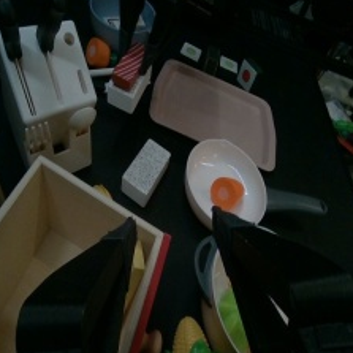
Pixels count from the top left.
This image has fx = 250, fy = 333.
Question: How far back from the lens is point [63, 319], in centimetres? Number only.
Answer: 6.8

Question: For point [217, 186] and point [312, 306], whose distance to the camera is larger?
Answer: point [217, 186]

Question: What's the distance between point [303, 293] and point [63, 319], in centimetres? Number only.
Answer: 6.9

Question: How far away does point [228, 160] sit from the point where this was shot, in centimetres? Number only.
Answer: 39.4

